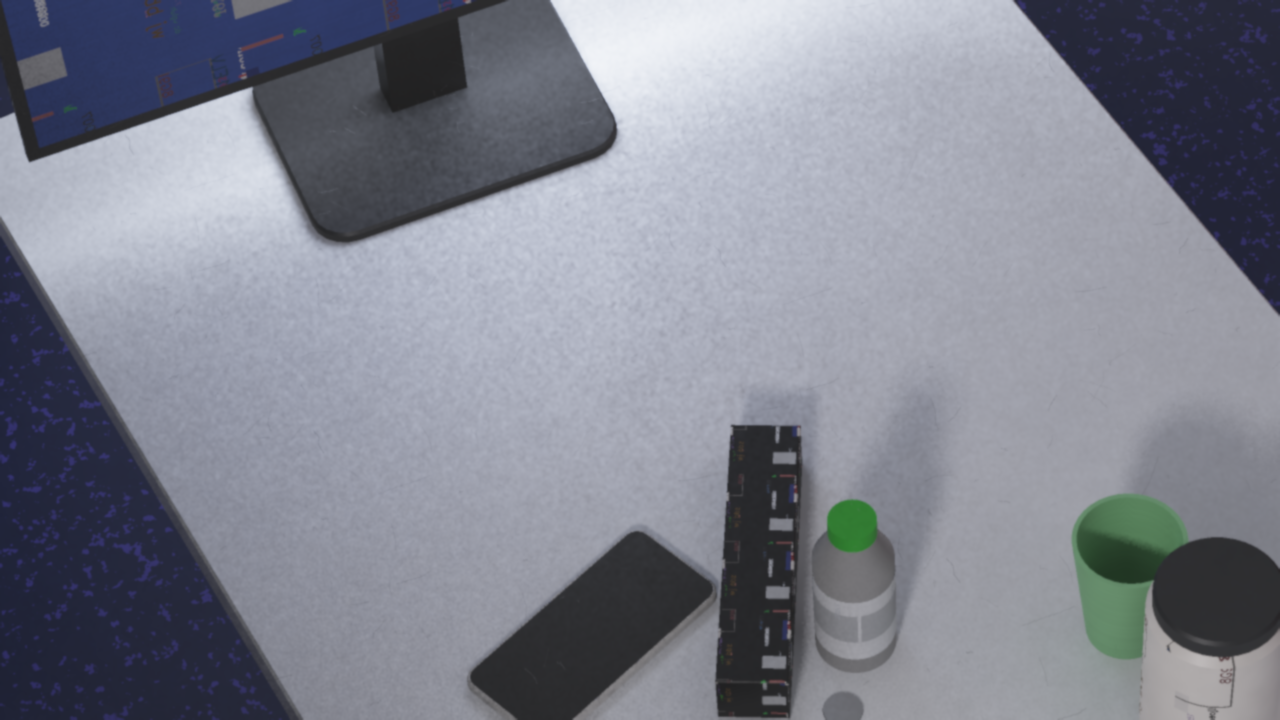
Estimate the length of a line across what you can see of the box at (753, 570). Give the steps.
Real span ≈ 4.6 cm
Edge pixels: (722, 569), (796, 573)
Span in the image = sqrt((796 - 722)^2 + (573 - 569)^2) = 74 px
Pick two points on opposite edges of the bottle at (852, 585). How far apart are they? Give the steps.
Real span ≈ 4.9 cm
Edge pixels: (813, 587), (895, 584)
Span in the image = sqrt((895 - 813)^2 + (587 - 584)^2) = 82 px
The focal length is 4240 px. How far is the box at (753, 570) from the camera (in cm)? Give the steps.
Distance = focal length * real span / span in the image = 4240 * 4.6 / 74 = 263.6 cm
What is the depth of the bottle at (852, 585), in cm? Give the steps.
Distance = focal length * real span / span in the image = 4240 * 4.9 / 82 = 253.4 cm
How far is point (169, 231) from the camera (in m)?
2.862
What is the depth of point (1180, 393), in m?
2.727
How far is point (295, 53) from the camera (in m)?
2.807
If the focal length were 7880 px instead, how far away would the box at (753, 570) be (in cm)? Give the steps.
Distance = focal length * real span / span in the image = 7880 * 4.6 / 74 = 489.8 cm
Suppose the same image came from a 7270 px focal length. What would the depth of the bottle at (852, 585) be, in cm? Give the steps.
Distance = focal length * real span / span in the image = 7270 * 4.9 / 82 = 434.4 cm
